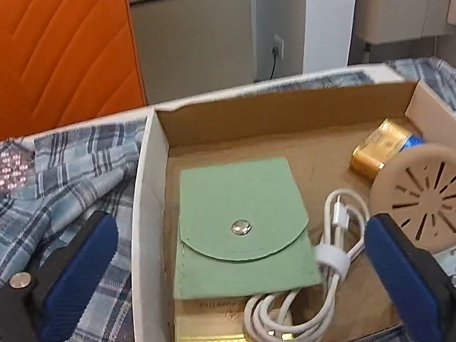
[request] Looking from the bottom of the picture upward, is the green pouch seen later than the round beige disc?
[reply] no
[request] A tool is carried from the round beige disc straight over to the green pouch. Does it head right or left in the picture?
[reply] left
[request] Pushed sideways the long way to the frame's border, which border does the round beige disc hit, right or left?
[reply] left
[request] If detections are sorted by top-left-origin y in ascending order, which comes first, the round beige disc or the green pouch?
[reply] the round beige disc
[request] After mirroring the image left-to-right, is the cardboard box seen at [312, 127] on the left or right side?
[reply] left
